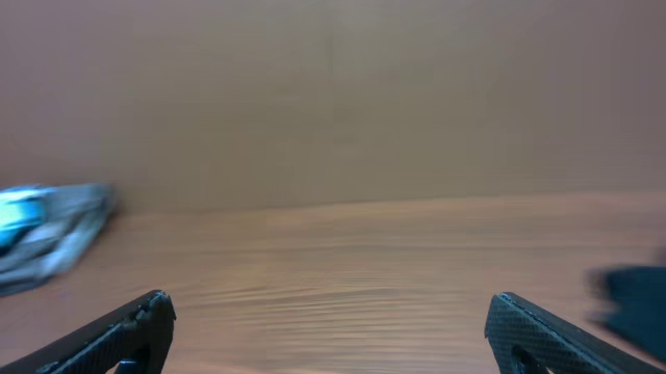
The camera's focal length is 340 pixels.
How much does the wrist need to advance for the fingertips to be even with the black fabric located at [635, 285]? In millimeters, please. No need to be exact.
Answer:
201
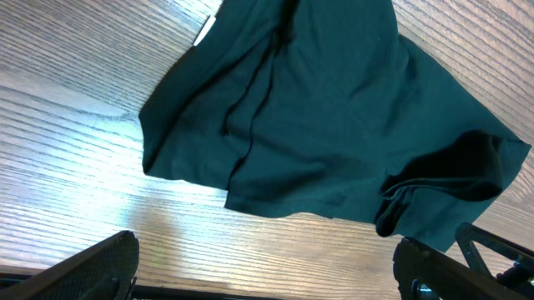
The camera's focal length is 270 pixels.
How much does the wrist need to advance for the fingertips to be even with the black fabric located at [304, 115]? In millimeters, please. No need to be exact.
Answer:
163
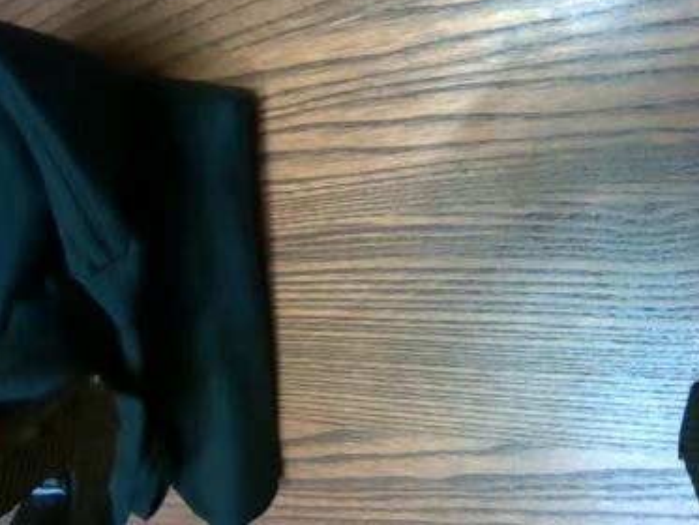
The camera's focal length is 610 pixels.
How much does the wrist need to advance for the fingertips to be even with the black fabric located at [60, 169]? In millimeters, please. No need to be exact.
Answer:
98
